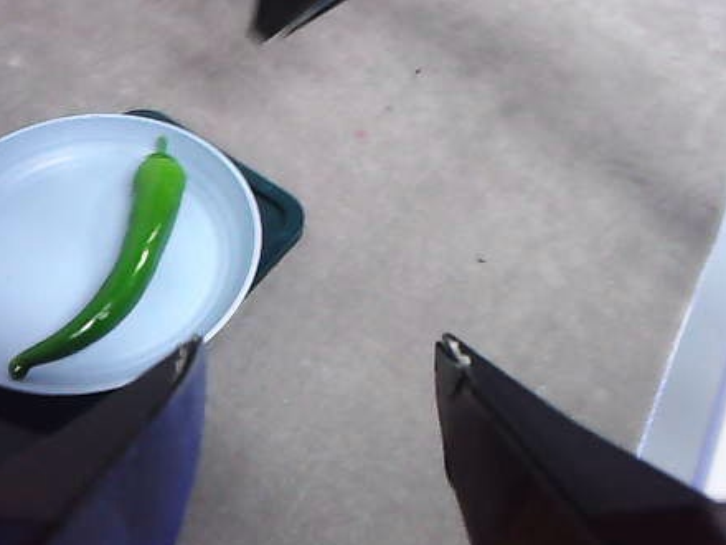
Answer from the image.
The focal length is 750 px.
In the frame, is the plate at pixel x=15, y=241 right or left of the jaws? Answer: left
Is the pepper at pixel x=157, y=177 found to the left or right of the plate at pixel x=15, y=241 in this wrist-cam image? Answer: right
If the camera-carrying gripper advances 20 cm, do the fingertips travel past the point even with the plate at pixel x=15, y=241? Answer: no
